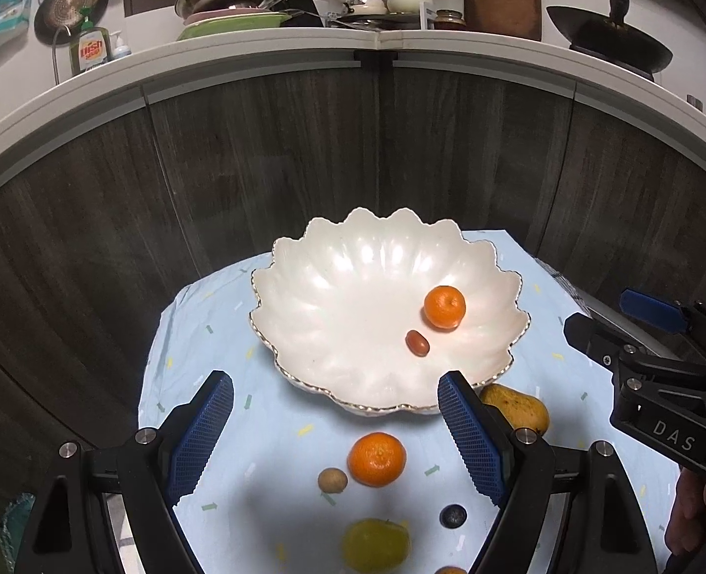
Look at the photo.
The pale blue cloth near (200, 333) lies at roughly 32.4 cm from the camera.
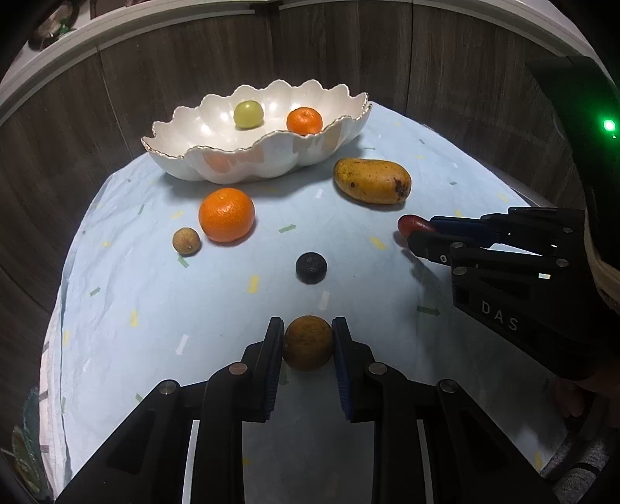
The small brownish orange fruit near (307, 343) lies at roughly 10.2 cm from the camera.
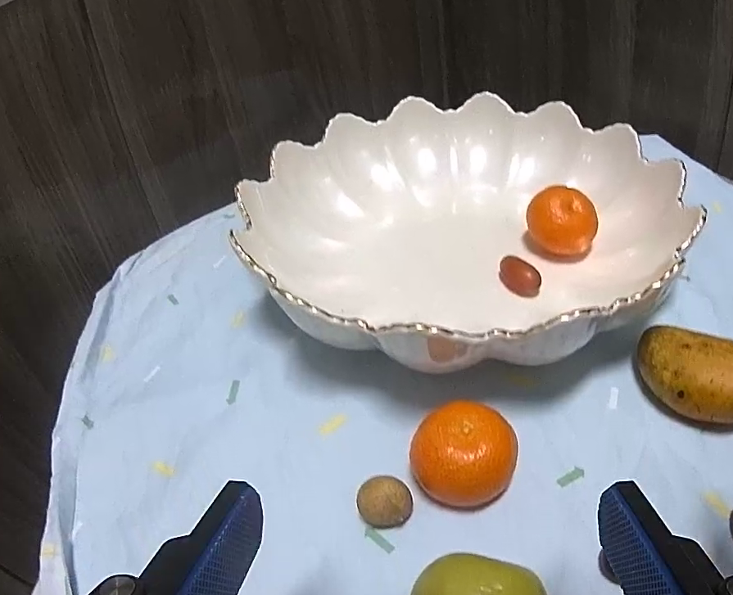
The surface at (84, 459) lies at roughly 24.0 cm from the camera.
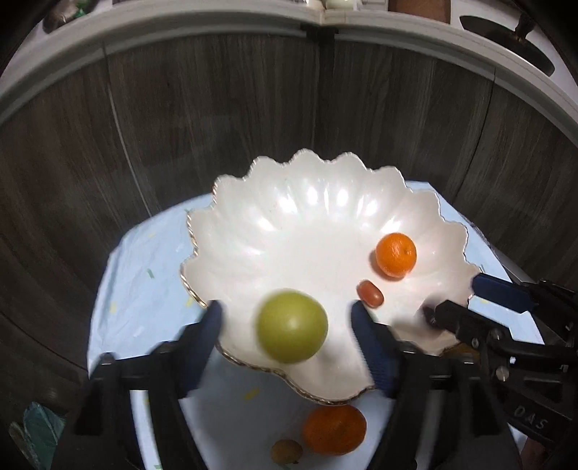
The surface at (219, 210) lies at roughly 21.5 cm from the camera.
